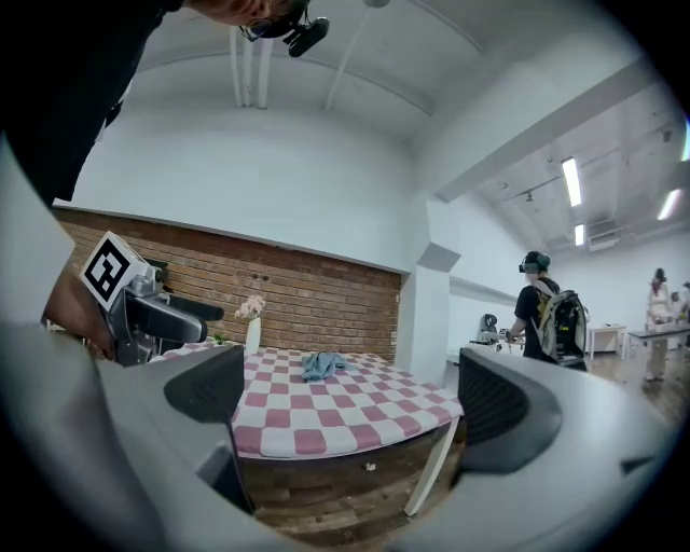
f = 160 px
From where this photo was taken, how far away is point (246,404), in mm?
342 mm
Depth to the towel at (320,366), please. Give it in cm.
68.9 cm
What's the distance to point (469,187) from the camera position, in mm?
1084 mm
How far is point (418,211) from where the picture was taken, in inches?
50.4 in
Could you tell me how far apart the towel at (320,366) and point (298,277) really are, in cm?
61.7 cm
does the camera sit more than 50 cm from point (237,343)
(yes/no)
yes
